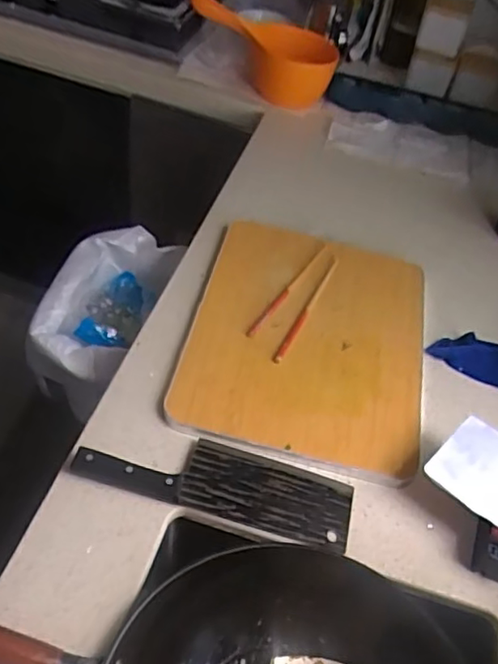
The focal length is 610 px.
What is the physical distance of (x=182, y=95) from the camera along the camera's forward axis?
1289 millimetres

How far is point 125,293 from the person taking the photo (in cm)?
98.8

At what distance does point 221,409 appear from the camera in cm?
70.6

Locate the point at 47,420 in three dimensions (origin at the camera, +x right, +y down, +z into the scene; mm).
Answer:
(-612, 277, 1836)

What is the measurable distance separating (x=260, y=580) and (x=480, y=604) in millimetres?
226

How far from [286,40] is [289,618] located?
1.067m

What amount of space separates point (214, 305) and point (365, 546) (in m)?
0.377

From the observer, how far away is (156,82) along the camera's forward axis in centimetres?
128.8

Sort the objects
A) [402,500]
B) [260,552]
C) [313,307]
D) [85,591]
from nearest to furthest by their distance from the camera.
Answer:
[85,591] → [260,552] → [402,500] → [313,307]

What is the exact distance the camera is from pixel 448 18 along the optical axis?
54.52 inches

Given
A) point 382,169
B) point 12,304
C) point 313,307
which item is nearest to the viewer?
point 313,307

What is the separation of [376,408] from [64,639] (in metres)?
0.418

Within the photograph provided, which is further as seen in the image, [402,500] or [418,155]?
[418,155]

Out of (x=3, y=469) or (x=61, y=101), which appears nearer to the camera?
(x=61, y=101)

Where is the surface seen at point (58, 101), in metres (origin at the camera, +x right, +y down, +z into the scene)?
(-0.402, -0.469, 1.388)

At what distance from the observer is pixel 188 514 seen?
614mm

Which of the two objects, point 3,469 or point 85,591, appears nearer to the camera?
point 85,591

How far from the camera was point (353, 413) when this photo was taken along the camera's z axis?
713mm

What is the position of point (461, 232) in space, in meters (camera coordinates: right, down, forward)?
(0.375, -0.165, 1.124)

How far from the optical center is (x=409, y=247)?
113.5cm

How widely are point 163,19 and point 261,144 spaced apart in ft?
1.442

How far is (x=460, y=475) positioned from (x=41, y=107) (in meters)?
1.195

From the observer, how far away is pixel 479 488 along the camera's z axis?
2.057 ft
